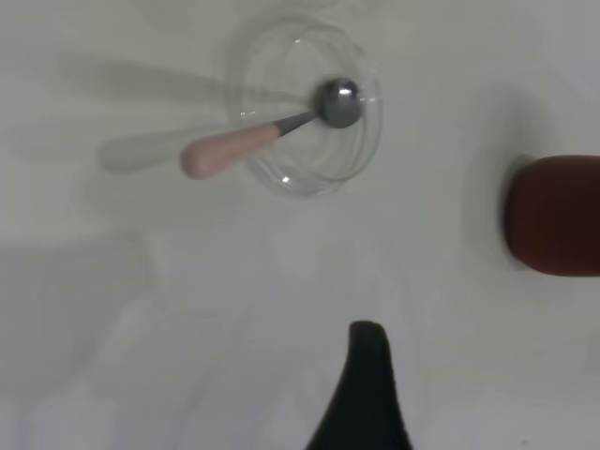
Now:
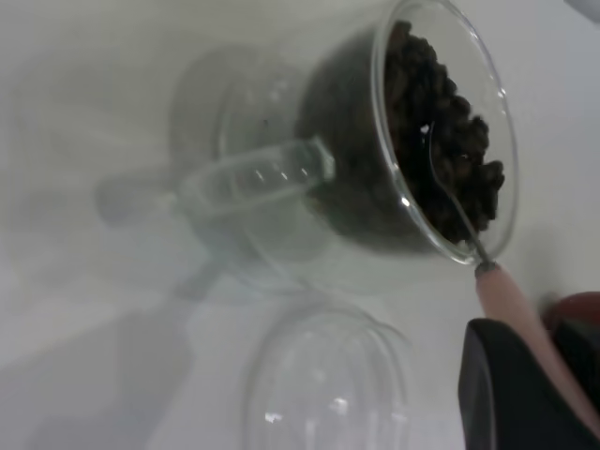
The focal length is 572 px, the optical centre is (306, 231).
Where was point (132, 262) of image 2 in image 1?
out of view
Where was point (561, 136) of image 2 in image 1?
[583, 39]
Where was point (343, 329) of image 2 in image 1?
[327, 59]
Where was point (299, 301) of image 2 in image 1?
[295, 14]
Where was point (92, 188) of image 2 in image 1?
out of view
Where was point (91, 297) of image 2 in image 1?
out of view
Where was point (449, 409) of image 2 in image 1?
[405, 180]
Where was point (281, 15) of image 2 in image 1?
out of view
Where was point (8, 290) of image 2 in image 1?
out of view
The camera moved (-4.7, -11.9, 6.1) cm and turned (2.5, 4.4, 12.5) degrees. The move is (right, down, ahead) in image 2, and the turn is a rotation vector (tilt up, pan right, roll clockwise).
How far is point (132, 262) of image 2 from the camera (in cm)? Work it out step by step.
Same point in image 1: out of view, so can't triangulate
Depth ≈ 18.1 cm
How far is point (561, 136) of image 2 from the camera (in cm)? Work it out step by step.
Same point in image 1: (583, 39)
Lens distortion: small
Without the rotation = (583, 39) rotated by (-2.5, -4.4, -12.5) degrees = (485, 24)
Parallax in y = 24 - 136 = -112 px
Pixels from centre = 24 - 231 = -207 px
Depth = (focal length · move down - pixels from centre · move ahead) / parallax = (572 · (-11.9) - (-207) · 6.1) / (-112) = (-6806.8 - (-1262.7)) / (-112) = -5544.1 / (-112) = 49.5 cm
